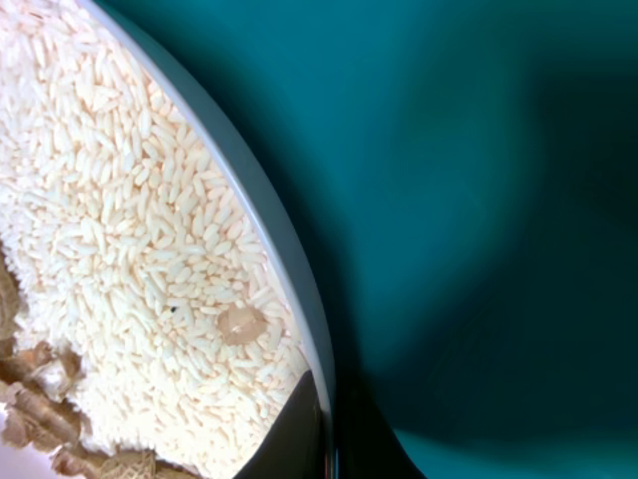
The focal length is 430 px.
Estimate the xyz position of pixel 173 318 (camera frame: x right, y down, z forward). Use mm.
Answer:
(-37, 20, 113)

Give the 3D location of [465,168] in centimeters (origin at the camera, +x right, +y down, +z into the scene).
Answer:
(2.4, -1.1, 6.9)

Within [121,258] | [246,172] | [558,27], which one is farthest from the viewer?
[121,258]

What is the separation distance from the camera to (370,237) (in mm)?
81

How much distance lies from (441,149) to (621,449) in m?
0.060

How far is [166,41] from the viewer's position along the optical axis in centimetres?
9.1

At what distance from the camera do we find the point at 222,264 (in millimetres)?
101

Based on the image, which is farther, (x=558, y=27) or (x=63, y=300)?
(x=63, y=300)

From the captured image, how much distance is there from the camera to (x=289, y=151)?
84mm

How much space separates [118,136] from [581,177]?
9.5 centimetres

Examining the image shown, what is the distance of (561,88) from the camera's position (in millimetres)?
59

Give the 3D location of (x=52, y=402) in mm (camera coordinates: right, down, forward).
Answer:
(-89, 54, 146)

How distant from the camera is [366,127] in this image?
75 mm

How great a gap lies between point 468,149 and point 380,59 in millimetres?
20

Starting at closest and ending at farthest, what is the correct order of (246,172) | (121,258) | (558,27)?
(558,27)
(246,172)
(121,258)

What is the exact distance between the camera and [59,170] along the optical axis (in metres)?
0.112

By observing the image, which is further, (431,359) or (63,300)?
(63,300)

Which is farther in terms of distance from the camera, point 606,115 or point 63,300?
point 63,300

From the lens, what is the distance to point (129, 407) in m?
0.130

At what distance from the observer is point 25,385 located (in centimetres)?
14.8

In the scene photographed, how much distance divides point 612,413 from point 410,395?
36 millimetres

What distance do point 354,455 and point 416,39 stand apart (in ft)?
0.205
